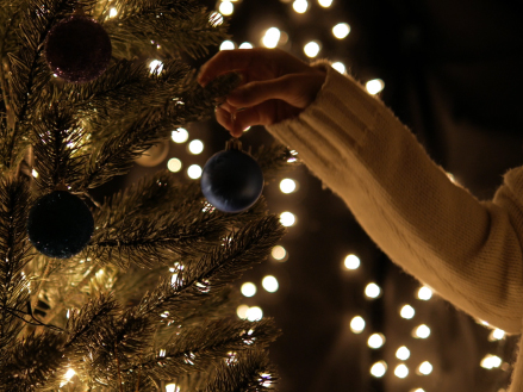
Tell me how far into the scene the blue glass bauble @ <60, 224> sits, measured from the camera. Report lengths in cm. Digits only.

59.4

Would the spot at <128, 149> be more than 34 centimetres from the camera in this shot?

yes

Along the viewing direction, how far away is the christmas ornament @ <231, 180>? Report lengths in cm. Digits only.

67.5

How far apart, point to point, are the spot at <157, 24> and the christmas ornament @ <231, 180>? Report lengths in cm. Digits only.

21.7

